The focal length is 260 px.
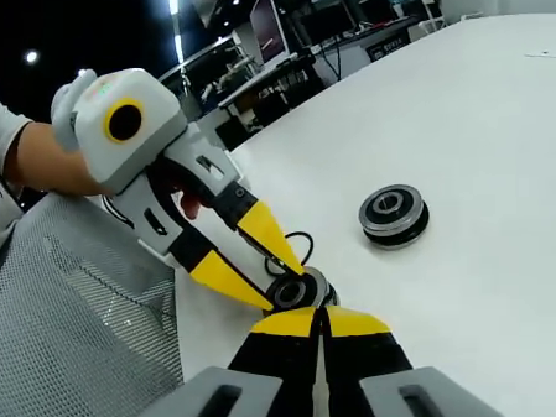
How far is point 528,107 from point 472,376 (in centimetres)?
24.5

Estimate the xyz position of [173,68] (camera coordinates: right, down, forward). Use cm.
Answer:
(-198.2, -246.4, 402.2)

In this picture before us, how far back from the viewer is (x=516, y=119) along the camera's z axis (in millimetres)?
150

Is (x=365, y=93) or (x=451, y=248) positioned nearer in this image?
(x=451, y=248)

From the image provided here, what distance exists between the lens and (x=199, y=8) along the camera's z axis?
74.9 centimetres

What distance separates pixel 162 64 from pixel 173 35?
796 mm

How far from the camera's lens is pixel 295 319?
9.3 cm

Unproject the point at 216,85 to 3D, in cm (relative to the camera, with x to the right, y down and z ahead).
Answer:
(-87.5, -161.7, 318.9)

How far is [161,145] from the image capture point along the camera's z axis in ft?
0.548

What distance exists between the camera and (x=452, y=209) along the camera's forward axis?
0.139 m

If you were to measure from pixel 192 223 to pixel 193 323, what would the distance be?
0.198 metres

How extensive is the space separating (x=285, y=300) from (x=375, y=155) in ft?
0.565

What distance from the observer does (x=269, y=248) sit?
0.148 m

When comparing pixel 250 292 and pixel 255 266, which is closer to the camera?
pixel 250 292

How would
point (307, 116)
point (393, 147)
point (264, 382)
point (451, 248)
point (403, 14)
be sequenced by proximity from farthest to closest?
point (403, 14)
point (307, 116)
point (393, 147)
point (451, 248)
point (264, 382)

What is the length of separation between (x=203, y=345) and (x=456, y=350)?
0.162 m

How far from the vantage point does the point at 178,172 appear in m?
0.178

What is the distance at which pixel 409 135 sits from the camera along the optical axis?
9.23 inches

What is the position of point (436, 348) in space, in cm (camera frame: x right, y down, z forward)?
(6.7, 6.4, 8.8)

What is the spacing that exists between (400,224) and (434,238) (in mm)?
24

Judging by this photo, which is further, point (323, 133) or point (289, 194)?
point (323, 133)

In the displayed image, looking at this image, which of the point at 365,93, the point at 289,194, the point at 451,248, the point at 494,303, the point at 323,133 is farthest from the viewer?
the point at 365,93

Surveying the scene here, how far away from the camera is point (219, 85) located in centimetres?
318.0
